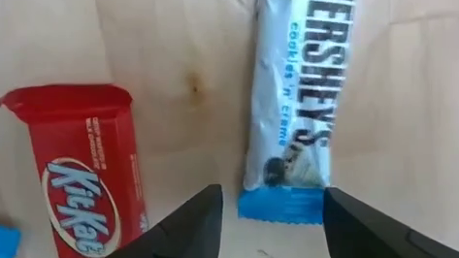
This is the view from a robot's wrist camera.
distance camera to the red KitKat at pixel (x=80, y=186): 9.8 centimetres
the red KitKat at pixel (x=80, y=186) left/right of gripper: left
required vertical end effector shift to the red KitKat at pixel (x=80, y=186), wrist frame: 0.9 centimetres up
